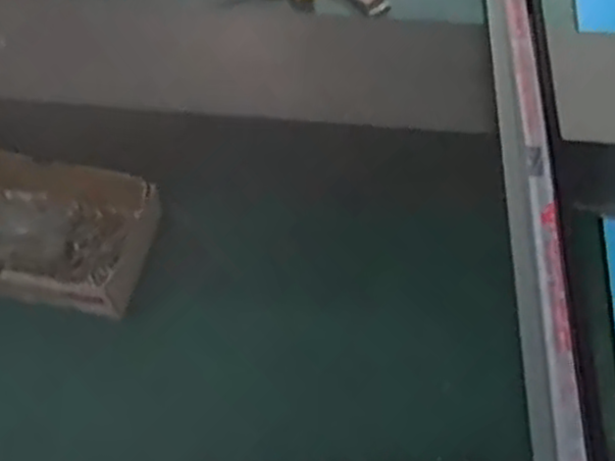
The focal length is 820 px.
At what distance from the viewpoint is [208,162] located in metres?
0.672

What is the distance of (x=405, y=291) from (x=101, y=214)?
0.262 metres

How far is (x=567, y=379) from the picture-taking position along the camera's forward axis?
19.12 inches

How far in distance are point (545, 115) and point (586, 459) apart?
0.243 m

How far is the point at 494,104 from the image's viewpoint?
59.1cm

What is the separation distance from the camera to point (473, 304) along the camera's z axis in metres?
0.618

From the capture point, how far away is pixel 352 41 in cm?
71.2

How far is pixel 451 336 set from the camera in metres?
0.638

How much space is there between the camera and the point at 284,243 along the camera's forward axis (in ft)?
2.252

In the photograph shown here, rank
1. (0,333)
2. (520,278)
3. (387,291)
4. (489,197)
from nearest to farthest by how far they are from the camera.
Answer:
1. (520,278)
2. (489,197)
3. (387,291)
4. (0,333)

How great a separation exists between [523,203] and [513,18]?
167mm

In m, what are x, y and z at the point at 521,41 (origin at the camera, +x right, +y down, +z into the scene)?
(0.163, -0.144, 0.613)

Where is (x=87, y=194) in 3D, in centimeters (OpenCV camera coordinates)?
(-18.7, -3.1, 70.7)

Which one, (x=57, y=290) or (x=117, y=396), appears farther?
(x=117, y=396)

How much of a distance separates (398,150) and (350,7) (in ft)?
0.818

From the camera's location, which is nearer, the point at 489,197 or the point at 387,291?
the point at 489,197

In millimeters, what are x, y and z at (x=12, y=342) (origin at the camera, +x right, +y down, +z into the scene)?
(-301, 115, 855)

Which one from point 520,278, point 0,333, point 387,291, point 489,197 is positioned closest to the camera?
point 520,278

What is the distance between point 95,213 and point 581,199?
41.2 centimetres

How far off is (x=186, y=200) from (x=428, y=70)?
230mm

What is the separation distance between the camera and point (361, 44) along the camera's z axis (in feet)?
2.313

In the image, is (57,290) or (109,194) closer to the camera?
(57,290)

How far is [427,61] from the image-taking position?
653mm
